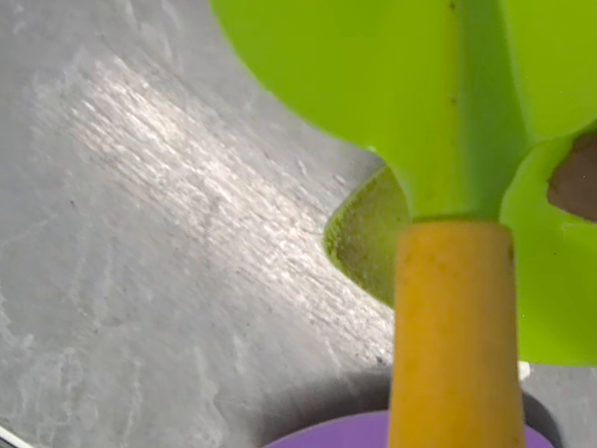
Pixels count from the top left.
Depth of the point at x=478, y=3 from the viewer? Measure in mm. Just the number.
82
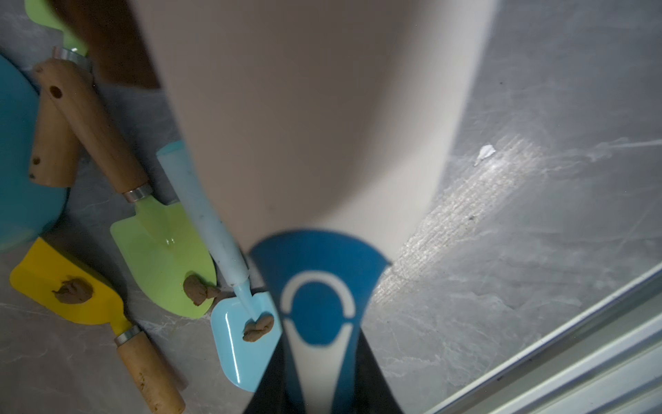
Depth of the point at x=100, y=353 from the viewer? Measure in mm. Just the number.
245
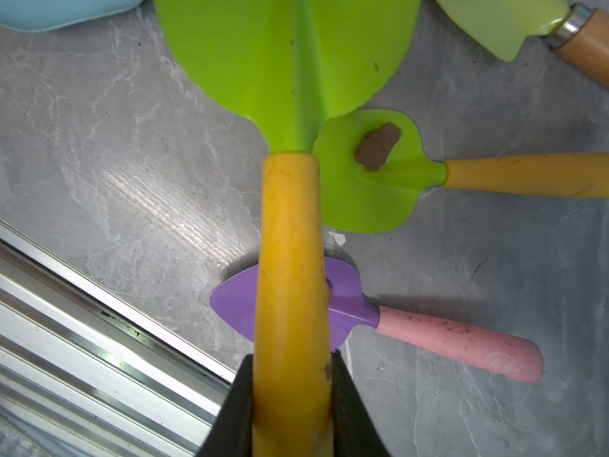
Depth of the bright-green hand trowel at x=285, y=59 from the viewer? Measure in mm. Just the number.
70
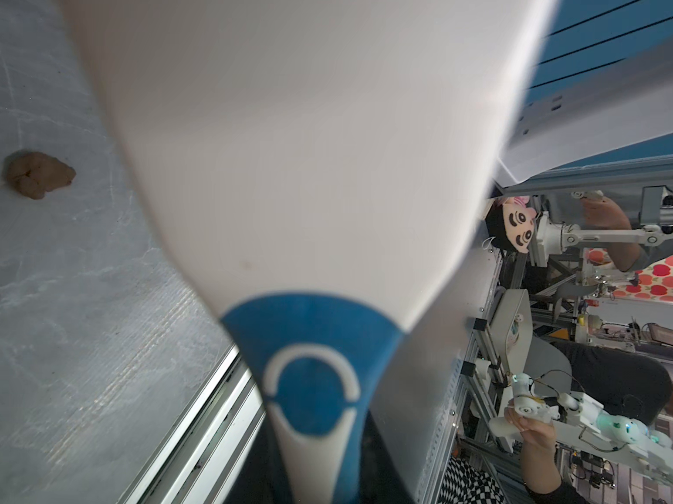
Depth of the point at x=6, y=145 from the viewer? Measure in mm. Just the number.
151
